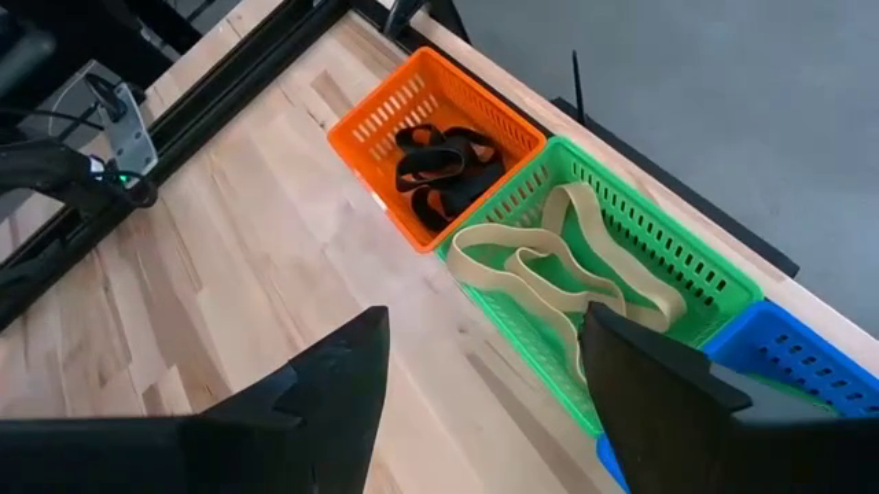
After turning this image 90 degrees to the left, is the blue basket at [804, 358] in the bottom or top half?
Top
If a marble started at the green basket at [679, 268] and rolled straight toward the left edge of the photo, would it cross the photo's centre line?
Yes
